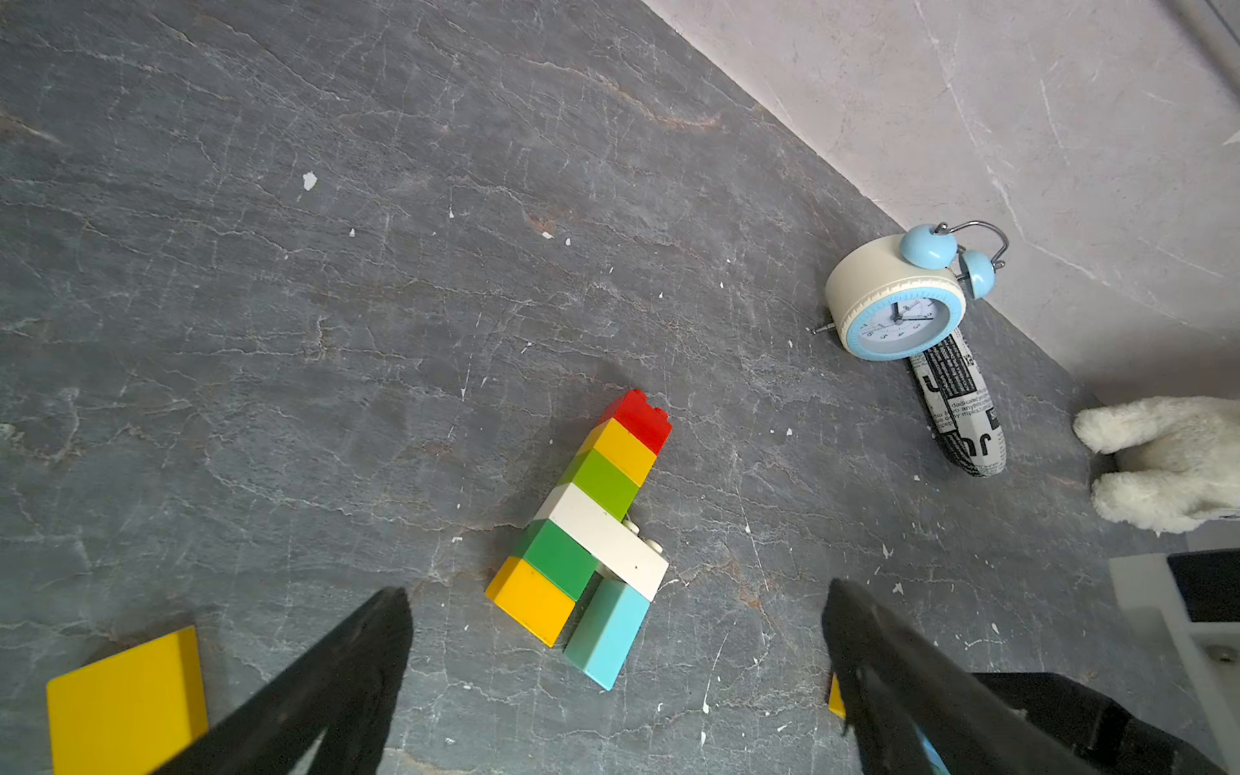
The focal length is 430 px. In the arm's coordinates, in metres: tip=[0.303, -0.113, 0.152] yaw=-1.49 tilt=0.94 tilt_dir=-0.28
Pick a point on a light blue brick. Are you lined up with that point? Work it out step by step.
Light blue brick: at (609, 625)
Spot straight below the gripper: (509, 589)
Error right in the picture: about 0.046 m
Error up in the picture: about -0.015 m
Picture right, in the arm's axes = (cos(yaw), sin(yaw)) = (cos(-1.49), sin(-1.49)) = (0.081, -0.997)
Picture up, in the arm's axes = (-sin(yaw), cos(yaw)) = (0.997, 0.081)
Move = error right * picture right + error up * picture up = 0.046 * (0.081, -0.997) + (-0.015) * (0.997, 0.081) = (-0.011, -0.047) m
Target = tip + move = (0.303, -0.113) + (-0.011, -0.047) = (0.292, -0.160) m
Length of the move = sqrt((-0.011)^2 + (-0.047)^2) = 0.048 m
Lined up (within 0.02 m)? 0.048 >= 0.02, so no
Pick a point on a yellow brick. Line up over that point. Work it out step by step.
Yellow brick: at (523, 593)
Spot straight below the gripper: (509, 589)
Error right in the picture: about 0.006 m
Error up in the picture: about -0.001 m
Picture right, in the arm's axes = (cos(yaw), sin(yaw)) = (cos(-1.49), sin(-1.49)) = (0.081, -0.997)
Picture up, in the arm's axes = (-sin(yaw), cos(yaw)) = (0.997, 0.081)
Move = error right * picture right + error up * picture up = 0.006 * (0.081, -0.997) + (-0.001) * (0.997, 0.081) = (-0.001, -0.006) m
Target = tip + move = (0.303, -0.113) + (-0.001, -0.006) = (0.302, -0.119) m
Length of the move = sqrt((-0.001)^2 + (-0.006)^2) = 0.006 m
Lined up to begin with (within 0.02 m)? 0.006 < 0.02, so yes
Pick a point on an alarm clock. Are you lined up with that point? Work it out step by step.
Alarm clock: at (893, 292)
Spot straight below the gripper: (509, 589)
Error right in the picture: about 0.239 m
Error up in the picture: about 0.171 m
Picture right, in the arm's axes = (cos(yaw), sin(yaw)) = (cos(-1.49), sin(-1.49)) = (0.081, -0.997)
Picture up, in the arm's axes = (-sin(yaw), cos(yaw)) = (0.997, 0.081)
Move = error right * picture right + error up * picture up = 0.239 * (0.081, -0.997) + 0.171 * (0.997, 0.081) = (0.190, -0.224) m
Target = tip + move = (0.303, -0.113) + (0.190, -0.224) = (0.493, -0.337) m
Length of the move = sqrt(0.190^2 + (-0.224)^2) = 0.294 m
Lined up (within 0.02 m)? 0.294 >= 0.02, so no
